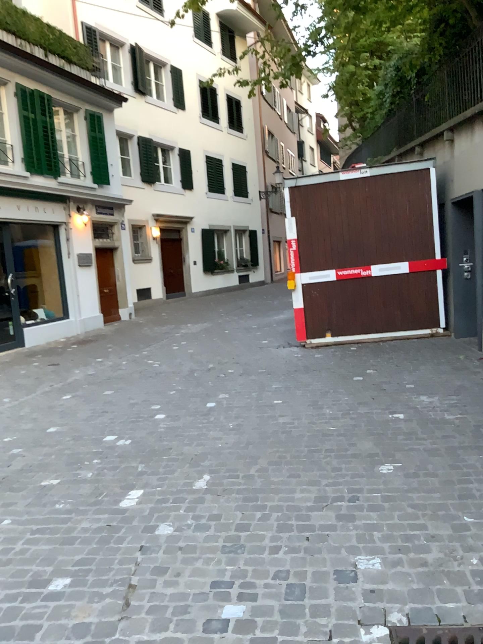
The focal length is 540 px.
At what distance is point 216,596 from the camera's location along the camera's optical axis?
7.20 ft

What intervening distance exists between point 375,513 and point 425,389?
239 centimetres

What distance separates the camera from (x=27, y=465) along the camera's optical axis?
13.1ft

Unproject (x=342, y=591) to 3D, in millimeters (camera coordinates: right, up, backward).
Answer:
(411, -1116, -2164)

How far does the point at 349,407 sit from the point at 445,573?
2.47 m

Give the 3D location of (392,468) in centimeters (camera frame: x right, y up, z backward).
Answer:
(93, -94, -329)

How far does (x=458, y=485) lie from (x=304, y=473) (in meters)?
0.89

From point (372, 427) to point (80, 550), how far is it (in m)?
2.33

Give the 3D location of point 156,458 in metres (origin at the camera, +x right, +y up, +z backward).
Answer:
(-0.61, -1.04, -3.89)

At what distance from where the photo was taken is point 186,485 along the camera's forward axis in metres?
3.33

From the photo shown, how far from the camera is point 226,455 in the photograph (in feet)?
12.5

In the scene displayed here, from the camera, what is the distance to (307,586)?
87.0 inches

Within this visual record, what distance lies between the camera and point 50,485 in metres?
3.56

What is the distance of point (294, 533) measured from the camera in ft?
8.59

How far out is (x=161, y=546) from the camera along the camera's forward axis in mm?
2615

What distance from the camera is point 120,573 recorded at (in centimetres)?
241
